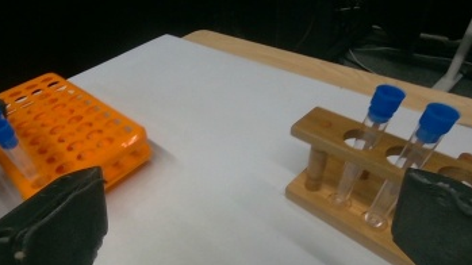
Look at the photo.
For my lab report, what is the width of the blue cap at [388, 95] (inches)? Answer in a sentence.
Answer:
From the image, the width of the blue cap at [388, 95] is estimated at 0.6 inches.
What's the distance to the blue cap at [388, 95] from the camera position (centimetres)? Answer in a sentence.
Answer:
The distance between the lens and the blue cap at [388, 95] is 16.9 centimetres.
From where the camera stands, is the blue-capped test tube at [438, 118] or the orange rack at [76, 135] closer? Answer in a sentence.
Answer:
Between the blue-capped test tube at [438, 118] and the orange rack at [76, 135], the one closer to the camera is the blue-capped test tube.
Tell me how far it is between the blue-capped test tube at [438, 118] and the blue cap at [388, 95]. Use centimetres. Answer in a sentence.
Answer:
The distance from the blue-capped test tube at [438, 118] to the blue cap at [388, 95] is 2.8 centimetres.
